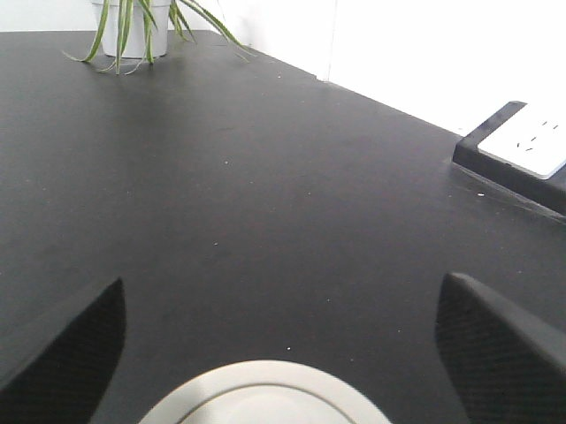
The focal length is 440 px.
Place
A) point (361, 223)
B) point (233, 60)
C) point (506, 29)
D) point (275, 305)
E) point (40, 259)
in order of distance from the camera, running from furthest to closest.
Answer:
point (233, 60) → point (506, 29) → point (361, 223) → point (40, 259) → point (275, 305)

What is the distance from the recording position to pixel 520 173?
469 millimetres

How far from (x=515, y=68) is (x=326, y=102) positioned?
29.7 centimetres

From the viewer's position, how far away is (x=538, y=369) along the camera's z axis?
7.6 cm

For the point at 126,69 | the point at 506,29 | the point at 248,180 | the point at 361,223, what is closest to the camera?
the point at 361,223

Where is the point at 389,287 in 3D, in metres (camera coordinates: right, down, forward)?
(0.077, 0.065, 0.319)

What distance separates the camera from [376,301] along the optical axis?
0.999 ft

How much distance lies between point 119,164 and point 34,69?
1.643ft

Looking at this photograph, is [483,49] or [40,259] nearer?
[40,259]

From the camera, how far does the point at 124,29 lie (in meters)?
0.843

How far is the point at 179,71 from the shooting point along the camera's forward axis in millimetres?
881

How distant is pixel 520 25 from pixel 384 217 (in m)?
0.314

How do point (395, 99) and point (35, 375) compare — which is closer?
point (35, 375)

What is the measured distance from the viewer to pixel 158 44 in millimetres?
1006

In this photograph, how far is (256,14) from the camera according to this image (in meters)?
1.148

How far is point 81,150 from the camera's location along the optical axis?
0.500 meters

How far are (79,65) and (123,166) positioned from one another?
516 mm

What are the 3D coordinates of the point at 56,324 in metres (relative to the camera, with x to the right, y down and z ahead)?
(-0.044, 0.025, 0.086)

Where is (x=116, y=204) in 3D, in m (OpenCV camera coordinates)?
(-0.150, 0.006, 0.396)

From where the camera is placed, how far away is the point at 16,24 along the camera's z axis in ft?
4.000

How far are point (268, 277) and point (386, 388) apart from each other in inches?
4.42

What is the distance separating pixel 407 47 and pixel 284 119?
0.231m

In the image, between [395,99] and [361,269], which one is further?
[395,99]
